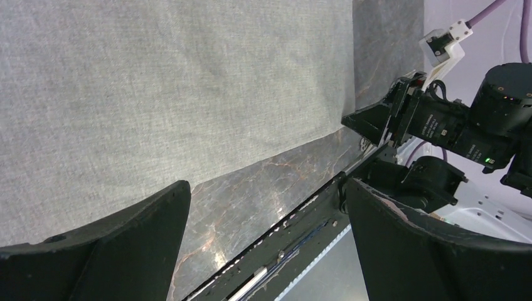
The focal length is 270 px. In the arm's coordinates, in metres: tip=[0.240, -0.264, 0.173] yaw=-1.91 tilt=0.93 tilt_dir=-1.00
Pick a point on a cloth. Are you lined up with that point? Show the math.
Cloth: at (163, 91)
Spot straight below the gripper: (164, 146)
Offset right in the image ≈ 0.003 m
Offset up in the image ≈ 0.054 m
Image right, in the arm's axes = (cos(yaw), sin(yaw)) = (cos(-1.91), sin(-1.91)) = (-0.333, -0.943)
Image up, in the arm's axes = (-sin(yaw), cos(yaw)) = (0.943, -0.333)
Move = offset right × image right + offset up × image up = 0.003 × (-0.333, -0.943) + 0.054 × (0.943, -0.333) = (0.050, -0.021) m
Target = tip + move = (0.240, -0.264) + (0.050, -0.021) = (0.290, -0.285) m
Distance to move = √(0.050² + (-0.021)²) = 0.054 m
Lined up (within 0.02 m)? 0.054 ≥ 0.02, so no
